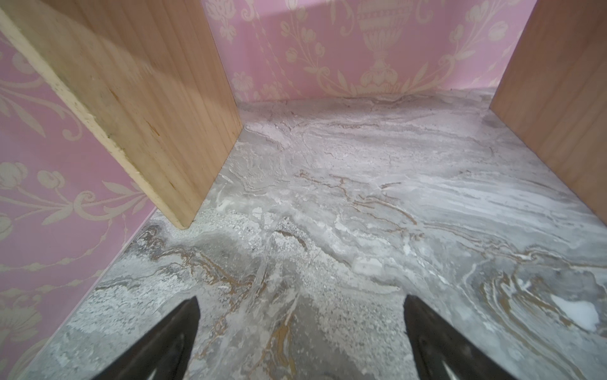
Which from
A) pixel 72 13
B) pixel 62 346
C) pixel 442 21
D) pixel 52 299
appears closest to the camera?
pixel 72 13

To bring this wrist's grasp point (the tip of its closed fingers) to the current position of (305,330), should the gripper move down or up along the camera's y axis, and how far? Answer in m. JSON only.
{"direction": "down", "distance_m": 0.046}

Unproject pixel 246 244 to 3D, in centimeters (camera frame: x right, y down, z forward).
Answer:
(-5.4, 5.3, 21.1)

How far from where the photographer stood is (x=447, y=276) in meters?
0.16

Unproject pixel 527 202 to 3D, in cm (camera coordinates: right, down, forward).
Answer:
(20.6, 1.4, 19.3)

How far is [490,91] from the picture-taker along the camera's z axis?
0.33 m

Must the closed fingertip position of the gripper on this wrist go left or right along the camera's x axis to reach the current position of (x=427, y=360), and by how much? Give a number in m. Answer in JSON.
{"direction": "right", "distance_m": 0.049}

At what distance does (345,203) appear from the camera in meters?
0.23

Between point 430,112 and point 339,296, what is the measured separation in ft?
0.93

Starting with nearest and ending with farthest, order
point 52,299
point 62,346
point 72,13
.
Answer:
point 72,13
point 62,346
point 52,299

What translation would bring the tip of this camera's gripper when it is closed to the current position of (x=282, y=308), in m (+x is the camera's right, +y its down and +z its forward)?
(-0.014, 0.038, 0.072)

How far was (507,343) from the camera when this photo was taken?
0.13m

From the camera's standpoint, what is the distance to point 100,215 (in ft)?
0.80

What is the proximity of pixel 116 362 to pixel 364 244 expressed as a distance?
0.559 ft

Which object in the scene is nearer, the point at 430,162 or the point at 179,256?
the point at 179,256

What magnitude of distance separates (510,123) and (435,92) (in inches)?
4.74

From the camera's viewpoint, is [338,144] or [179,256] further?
[338,144]

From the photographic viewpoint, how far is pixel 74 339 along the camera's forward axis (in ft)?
0.57

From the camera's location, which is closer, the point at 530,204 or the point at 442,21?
the point at 530,204

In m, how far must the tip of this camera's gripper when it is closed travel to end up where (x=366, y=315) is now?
0.09

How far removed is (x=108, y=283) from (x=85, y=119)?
0.15 m

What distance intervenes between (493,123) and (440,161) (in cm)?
10.2

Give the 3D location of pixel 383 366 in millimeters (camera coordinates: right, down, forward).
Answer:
(52, 106, 134)

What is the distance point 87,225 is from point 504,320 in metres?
0.38

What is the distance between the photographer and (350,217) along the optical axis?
0.21 meters

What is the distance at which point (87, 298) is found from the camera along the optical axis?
0.20m

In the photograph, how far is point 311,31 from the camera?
36.0 centimetres
